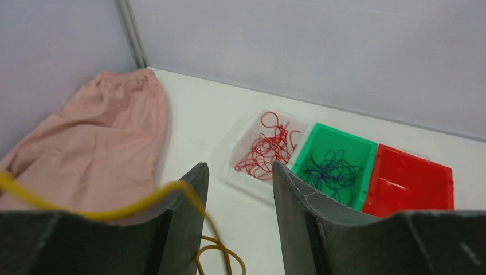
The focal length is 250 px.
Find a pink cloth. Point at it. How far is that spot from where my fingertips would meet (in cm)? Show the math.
Where the fingertips would meet: at (239, 166), depth ≈ 15.0 cm
Pink cloth: at (81, 161), depth ≈ 50.3 cm
Forward = object depth − fingertip depth = 50.3 − 15.0 = 35.3 cm
Right of the fingertips ≈ -32.6 cm
Down from the fingertips ≈ 3.1 cm
Total distance = √(forward² + right² + down²) = √(35.3² + (-32.6)² + 3.1²) = 48.2 cm
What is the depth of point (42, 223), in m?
0.034
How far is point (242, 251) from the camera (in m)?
0.400
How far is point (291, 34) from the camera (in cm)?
59.7
